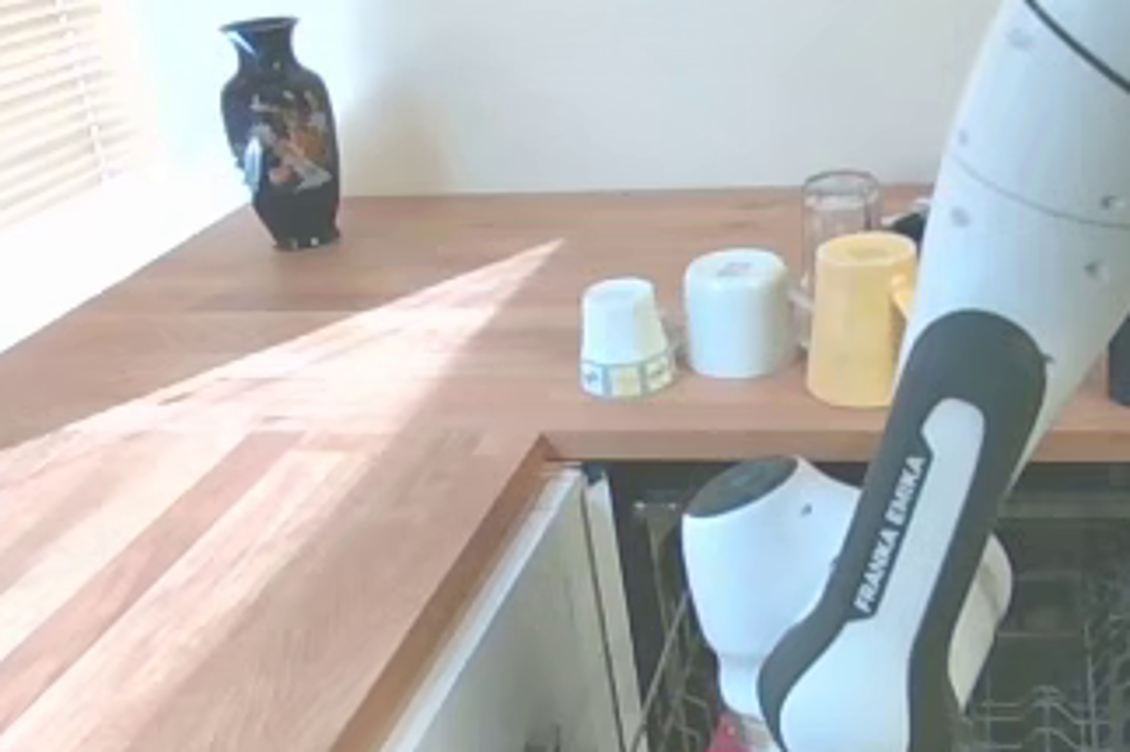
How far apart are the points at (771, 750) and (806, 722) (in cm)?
13.8
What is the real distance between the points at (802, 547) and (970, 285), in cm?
20.9
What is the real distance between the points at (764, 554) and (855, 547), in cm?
11.8
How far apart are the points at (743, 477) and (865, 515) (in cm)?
15.7
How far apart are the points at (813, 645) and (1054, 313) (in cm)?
19.4
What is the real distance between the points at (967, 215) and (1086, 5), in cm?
10.3
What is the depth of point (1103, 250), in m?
0.600
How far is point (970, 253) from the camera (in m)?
0.611
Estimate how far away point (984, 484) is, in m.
0.607
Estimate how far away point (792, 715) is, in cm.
66.5
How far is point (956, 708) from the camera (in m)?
0.652
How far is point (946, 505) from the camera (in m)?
0.615
